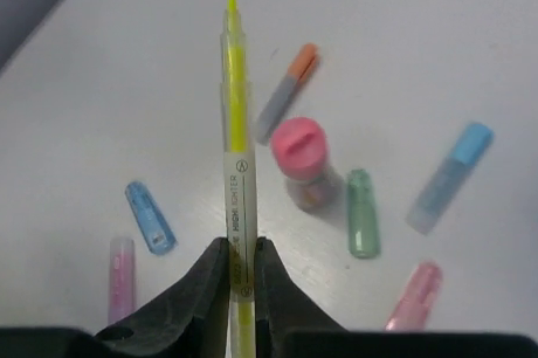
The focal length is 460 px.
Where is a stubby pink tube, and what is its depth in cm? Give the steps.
Pixel: (409, 316)
Edges: (403, 293), (430, 306)
Apparent span = sqrt((430 - 403)**2 + (306 - 293)**2) = 30 px
Physical span ~ 2.5 cm
Depth = focal length * physical span / apparent span = 460 * 2.5 / 30 = 38.3 cm
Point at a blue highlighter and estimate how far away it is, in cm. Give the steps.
Pixel: (475, 140)
Edges: (414, 228), (484, 126)
Apparent span = sqrt((484 - 414)**2 + (228 - 126)**2) = 124 px
Physical span ~ 11.5 cm
Depth = focal length * physical span / apparent span = 460 * 11.5 / 124 = 42.7 cm
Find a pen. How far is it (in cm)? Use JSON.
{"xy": [241, 208], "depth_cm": 13.9}
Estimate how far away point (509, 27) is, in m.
0.460
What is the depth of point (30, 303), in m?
0.485
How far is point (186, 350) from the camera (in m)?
0.061
